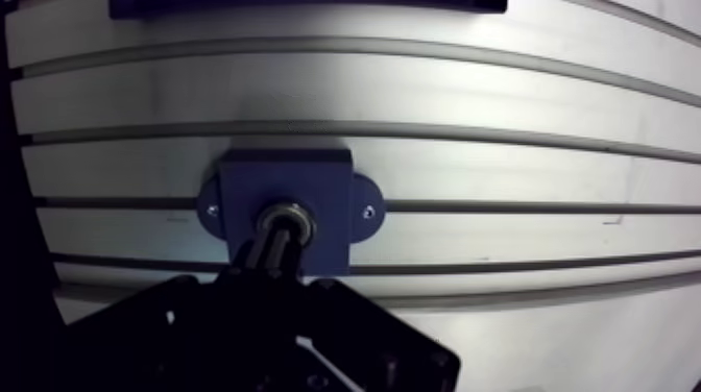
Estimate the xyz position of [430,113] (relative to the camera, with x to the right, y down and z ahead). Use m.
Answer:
(0.050, -0.056, 0.231)

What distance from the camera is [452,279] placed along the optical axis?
28.5 centimetres

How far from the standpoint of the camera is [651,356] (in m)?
0.340

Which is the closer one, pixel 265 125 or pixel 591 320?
pixel 265 125

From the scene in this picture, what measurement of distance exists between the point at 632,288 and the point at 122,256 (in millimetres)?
438

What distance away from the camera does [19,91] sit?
0.205 m

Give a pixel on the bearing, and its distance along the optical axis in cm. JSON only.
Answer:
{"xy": [295, 216], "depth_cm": 22.2}

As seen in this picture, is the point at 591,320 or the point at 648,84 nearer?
the point at 648,84

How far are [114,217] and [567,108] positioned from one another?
0.322 m

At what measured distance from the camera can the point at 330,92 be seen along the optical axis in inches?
8.80

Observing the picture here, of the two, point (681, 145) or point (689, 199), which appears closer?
point (681, 145)

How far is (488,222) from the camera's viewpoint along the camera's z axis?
0.266m

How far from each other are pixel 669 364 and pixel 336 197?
48.2 cm

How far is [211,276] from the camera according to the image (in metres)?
0.274

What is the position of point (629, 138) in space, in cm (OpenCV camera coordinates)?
(21.1, -5.1, 24.0)

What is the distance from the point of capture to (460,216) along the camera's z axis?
0.262m

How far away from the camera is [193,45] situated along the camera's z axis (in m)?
0.212

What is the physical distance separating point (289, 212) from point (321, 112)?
61 millimetres
